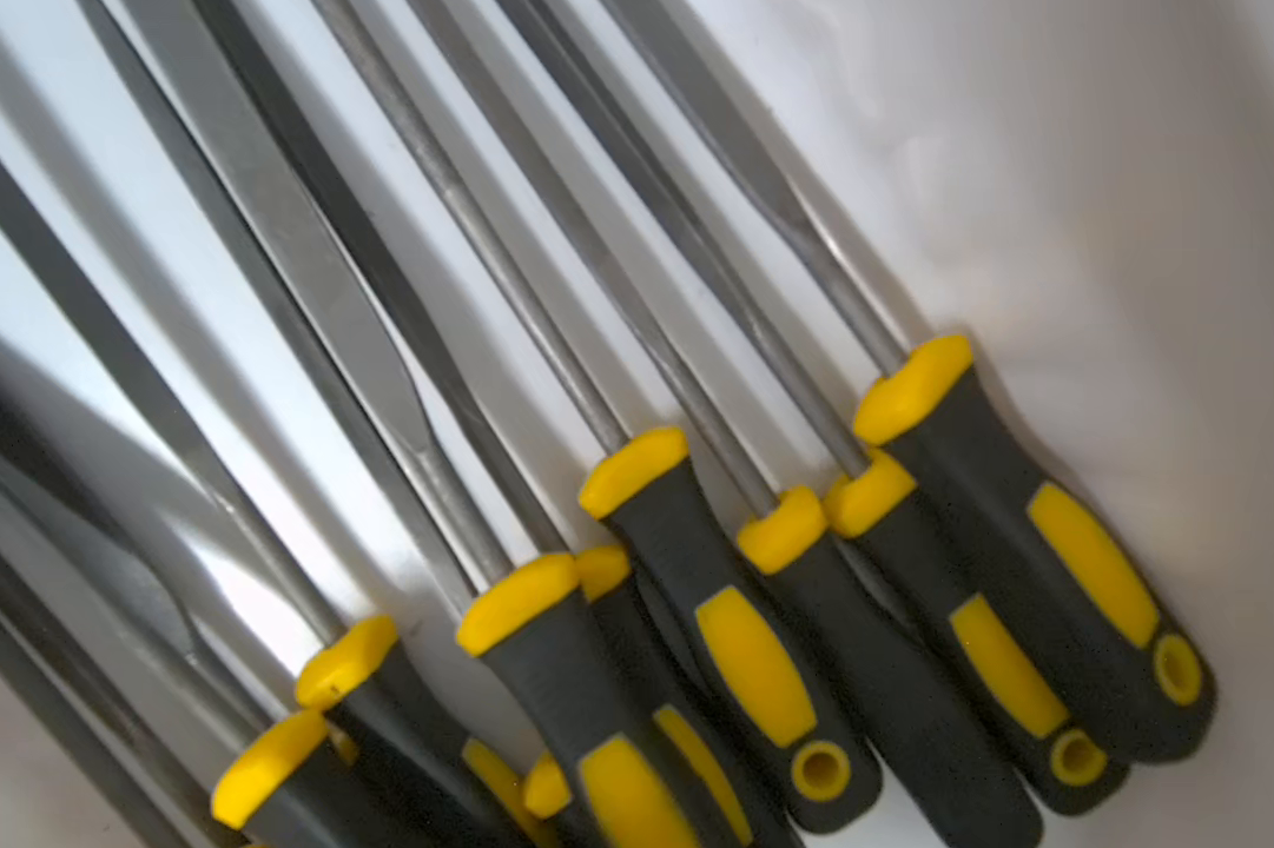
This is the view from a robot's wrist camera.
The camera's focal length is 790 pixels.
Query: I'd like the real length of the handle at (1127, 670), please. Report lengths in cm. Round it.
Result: around 6 cm
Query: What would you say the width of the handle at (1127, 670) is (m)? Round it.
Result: That'd be about 0.02 m.
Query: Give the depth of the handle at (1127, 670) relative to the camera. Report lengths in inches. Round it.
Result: 4 in.
